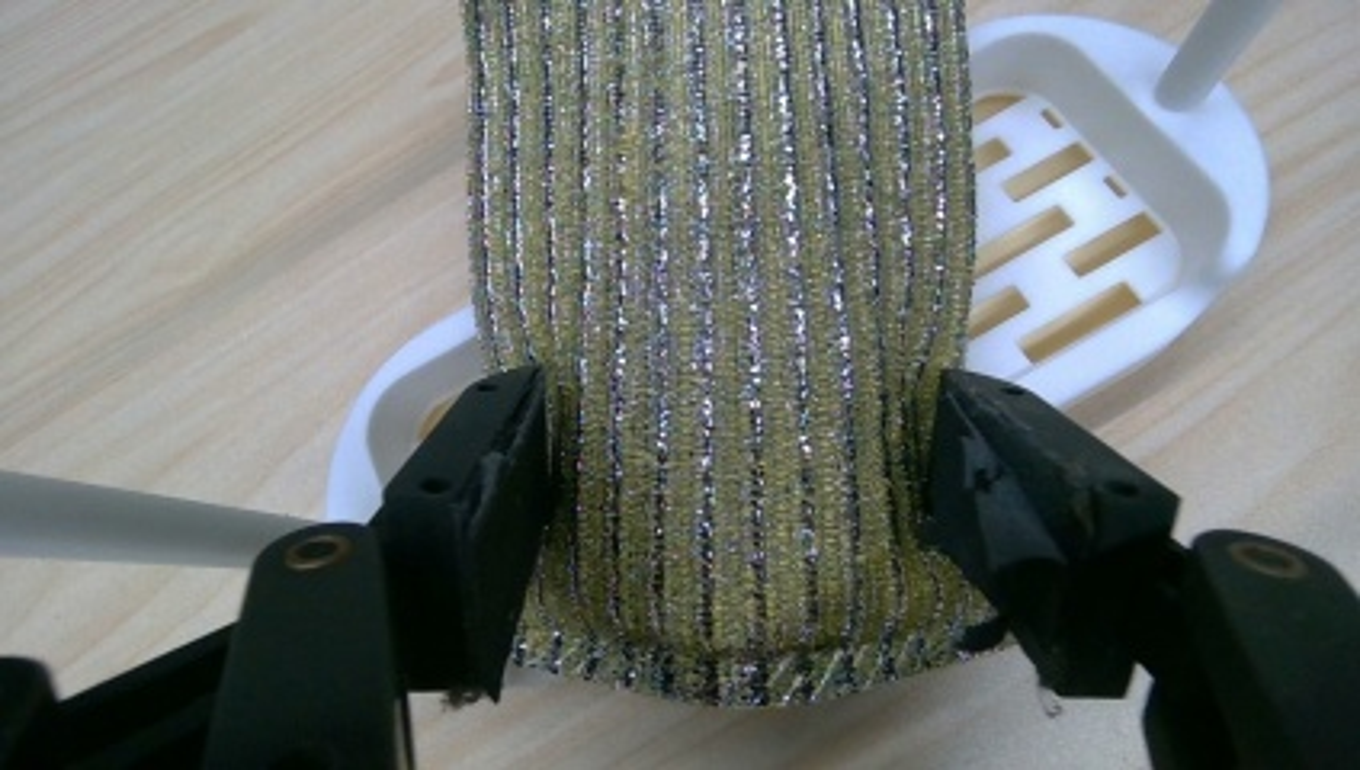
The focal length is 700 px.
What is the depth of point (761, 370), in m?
0.094
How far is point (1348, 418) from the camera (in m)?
0.120
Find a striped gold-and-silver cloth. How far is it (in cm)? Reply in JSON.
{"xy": [723, 149], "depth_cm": 9.7}
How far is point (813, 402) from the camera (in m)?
0.094
